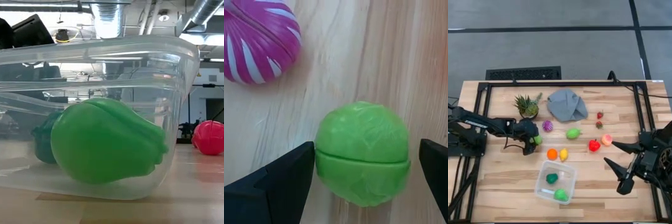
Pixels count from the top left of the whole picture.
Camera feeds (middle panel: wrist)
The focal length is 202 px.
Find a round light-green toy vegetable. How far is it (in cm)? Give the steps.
Location: (362, 152)
Edges: (358, 101), (366, 206)
Apparent span = sqrt((366 - 358)**2 + (206 - 101)**2) = 105 px
Actual span ~ 5.0 cm
Distance from the camera = focal length * actual span / apparent span = 202 * 5.0 / 105 = 9.6 cm
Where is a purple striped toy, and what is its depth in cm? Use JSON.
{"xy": [249, 38], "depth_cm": 9.5}
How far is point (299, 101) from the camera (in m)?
0.129
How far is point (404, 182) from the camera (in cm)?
9.5
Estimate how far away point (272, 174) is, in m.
0.068
